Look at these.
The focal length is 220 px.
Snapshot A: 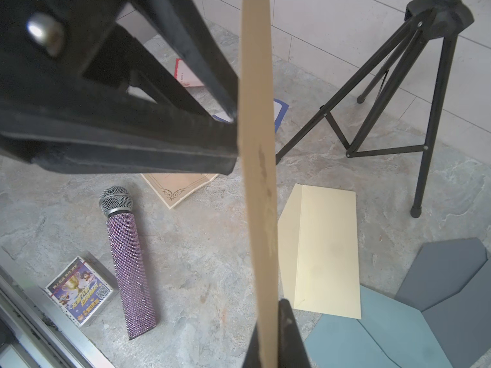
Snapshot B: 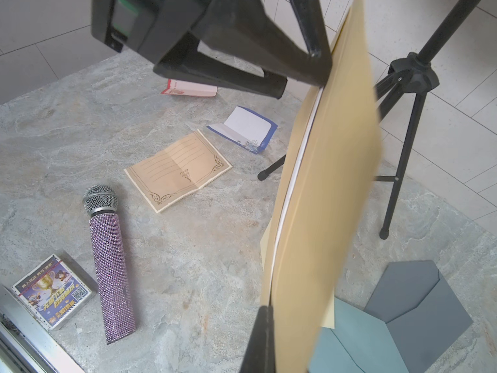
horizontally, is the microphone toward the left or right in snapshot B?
Left.
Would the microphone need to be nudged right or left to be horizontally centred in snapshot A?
Right.
